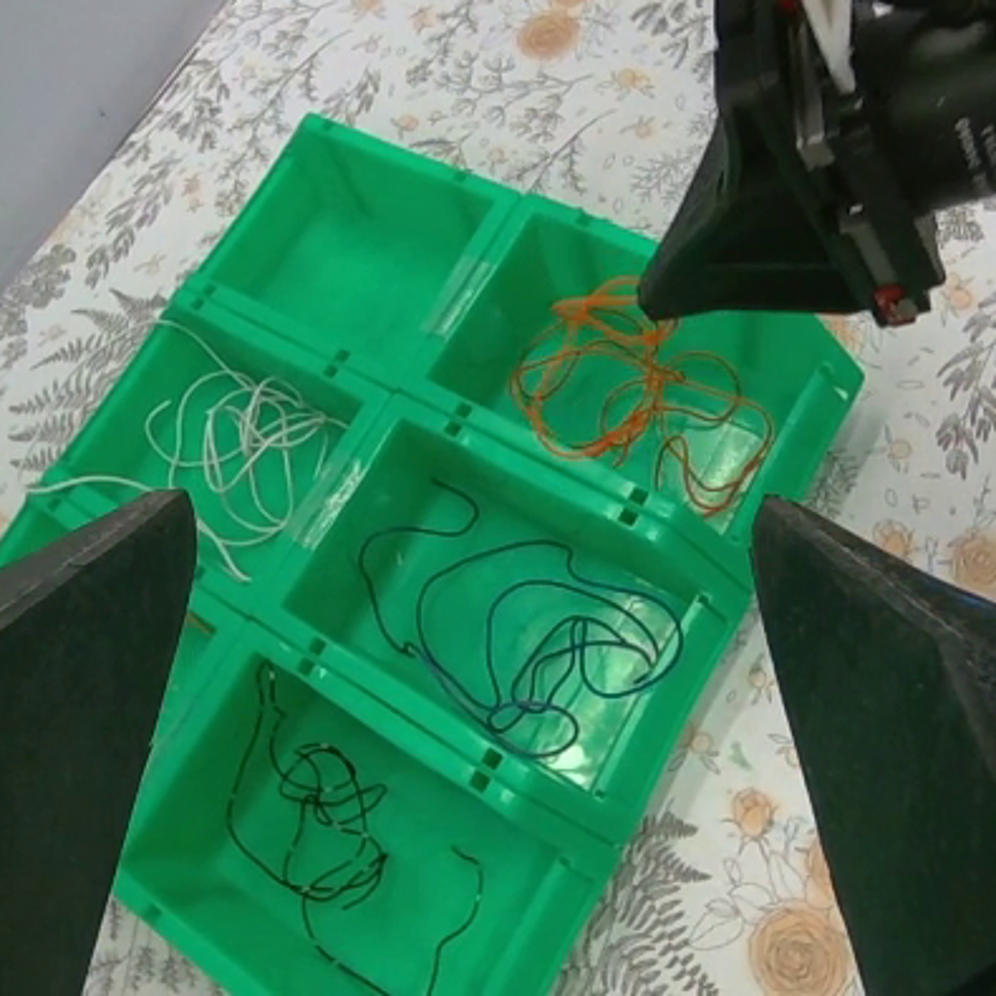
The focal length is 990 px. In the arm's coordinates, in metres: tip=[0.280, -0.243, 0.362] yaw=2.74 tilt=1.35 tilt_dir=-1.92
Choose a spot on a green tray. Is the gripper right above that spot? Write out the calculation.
Green tray: at (533, 881)
Spot straight below the gripper: (627, 757)
Gap right in the image ≈ -0.045 m
Gap up in the image ≈ -0.046 m
Image right, in the arm's axes = (cos(yaw), sin(yaw)) = (cos(2.74), sin(2.74)) = (-0.920, 0.391)
Image up, in the arm's axes = (-sin(yaw), cos(yaw)) = (-0.391, -0.920)
Move = gap right · image right + gap up · image up = -0.045 · (-0.920, 0.391) + (-0.046) · (-0.391, -0.920) = (0.059, 0.025) m
New position = tip + move = (0.280, -0.243) + (0.059, 0.025) = (0.339, -0.218) m
Distance to move = √(0.059² + 0.025²) = 0.064 m
Lined up (within 0.02 m)? 0.064 ≥ 0.02, so no
